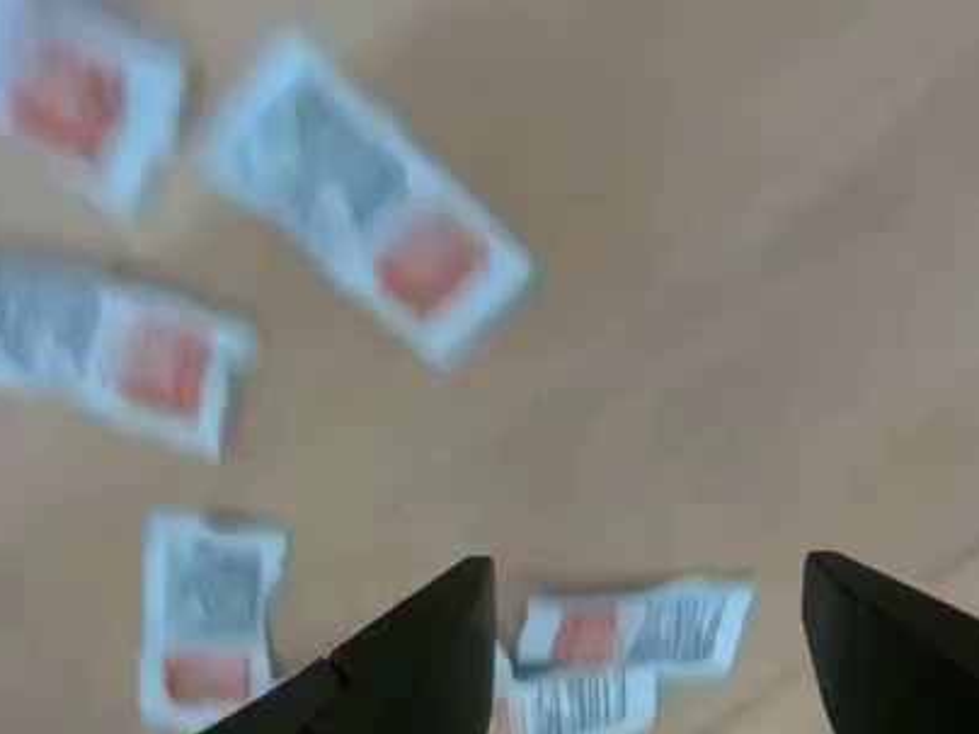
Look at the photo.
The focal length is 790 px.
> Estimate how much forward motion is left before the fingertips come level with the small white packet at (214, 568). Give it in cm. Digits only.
6.4
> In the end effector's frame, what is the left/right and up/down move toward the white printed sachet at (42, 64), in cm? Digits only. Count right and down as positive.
(-10.3, -7.1)
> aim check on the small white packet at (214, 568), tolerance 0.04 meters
no
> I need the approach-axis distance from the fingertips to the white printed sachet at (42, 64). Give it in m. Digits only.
0.053
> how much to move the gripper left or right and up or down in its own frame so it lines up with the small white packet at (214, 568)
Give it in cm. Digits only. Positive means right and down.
(-9.4, 3.4)
